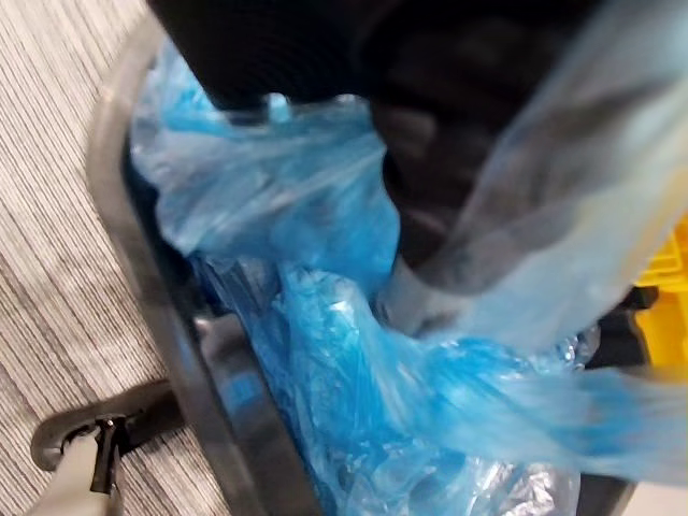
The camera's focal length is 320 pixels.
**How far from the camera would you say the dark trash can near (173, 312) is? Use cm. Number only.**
11.8

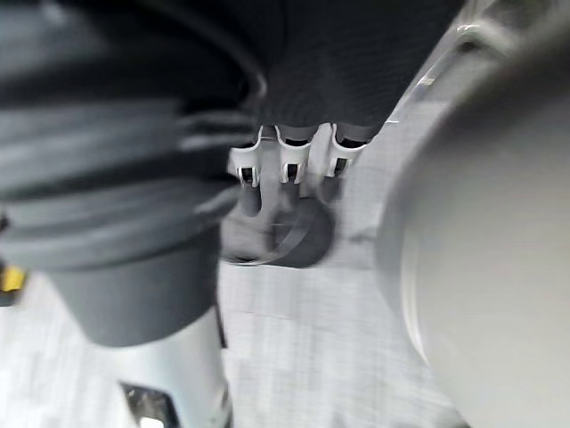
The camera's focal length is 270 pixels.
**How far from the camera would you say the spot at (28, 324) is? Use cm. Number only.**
108.3

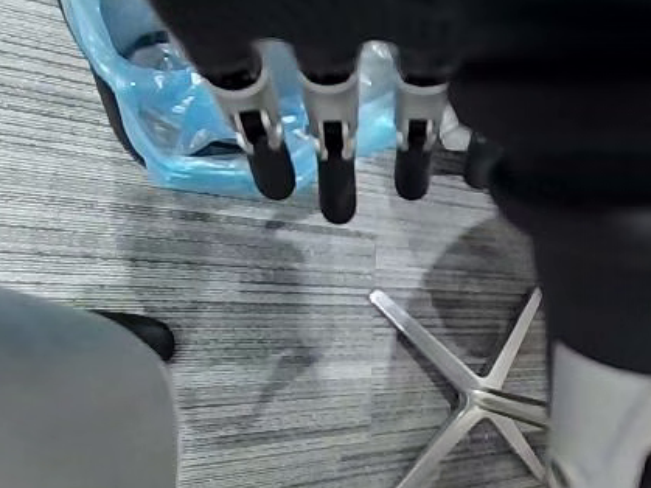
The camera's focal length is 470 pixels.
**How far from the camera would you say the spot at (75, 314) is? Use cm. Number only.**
15.1

